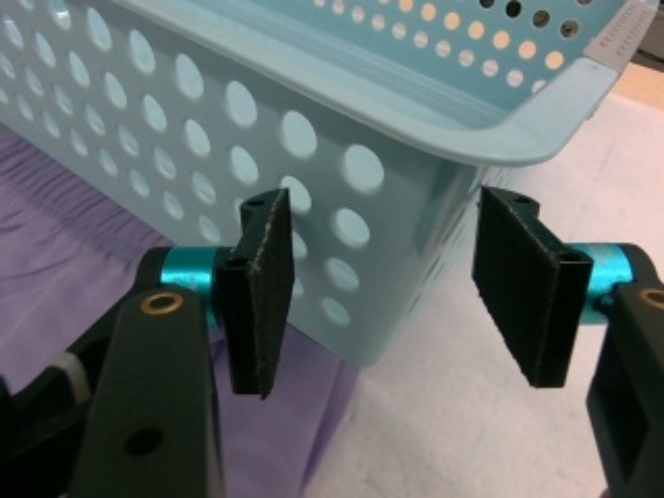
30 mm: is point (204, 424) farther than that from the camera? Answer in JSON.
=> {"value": true}
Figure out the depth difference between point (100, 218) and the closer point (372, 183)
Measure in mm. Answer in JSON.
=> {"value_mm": 108}
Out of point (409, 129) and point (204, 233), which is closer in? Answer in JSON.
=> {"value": "point (409, 129)"}
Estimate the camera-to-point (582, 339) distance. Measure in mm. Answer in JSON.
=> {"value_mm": 176}
